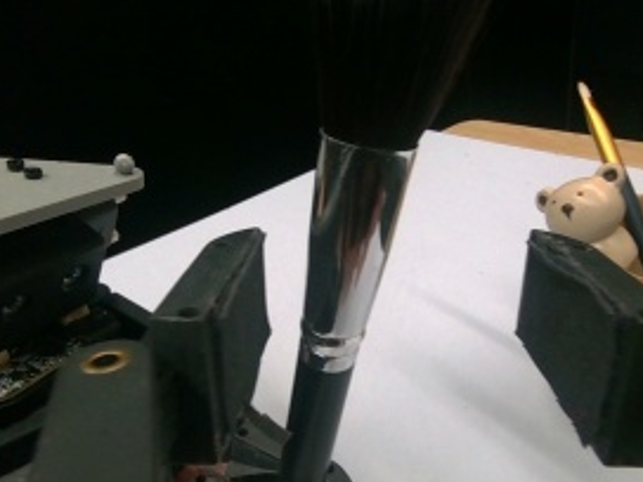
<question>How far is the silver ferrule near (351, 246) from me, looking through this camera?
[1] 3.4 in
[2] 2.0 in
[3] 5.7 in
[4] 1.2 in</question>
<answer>[1]</answer>
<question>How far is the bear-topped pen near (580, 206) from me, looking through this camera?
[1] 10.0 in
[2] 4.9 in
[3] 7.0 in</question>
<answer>[3]</answer>
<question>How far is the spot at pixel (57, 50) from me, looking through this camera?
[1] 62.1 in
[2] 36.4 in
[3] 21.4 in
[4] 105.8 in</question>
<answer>[2]</answer>
